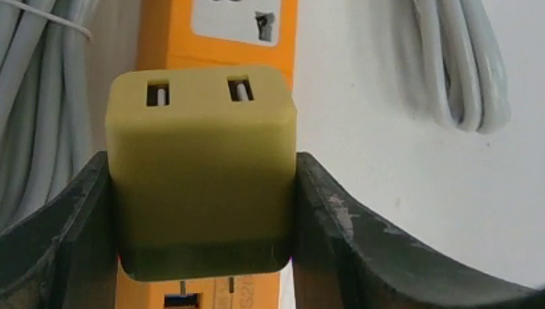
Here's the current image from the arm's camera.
From the viewpoint of this photo, point (190, 211) is 122 mm away.
From the viewpoint of this photo, point (98, 303) is 105 mm away.
From the viewpoint of this photo, point (317, 120) is 247 mm away.
